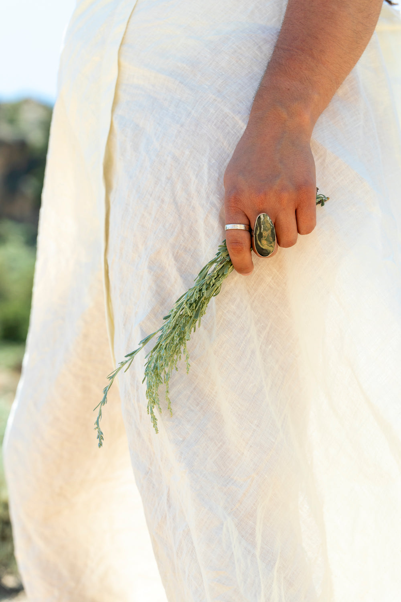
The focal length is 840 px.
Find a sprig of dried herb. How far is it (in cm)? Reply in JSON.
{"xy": [177, 333], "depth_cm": 68.8}
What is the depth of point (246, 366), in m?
0.694
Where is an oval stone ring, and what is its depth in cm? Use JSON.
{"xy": [264, 236], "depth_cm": 67.5}
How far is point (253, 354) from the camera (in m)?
0.695
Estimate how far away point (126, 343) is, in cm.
74.9
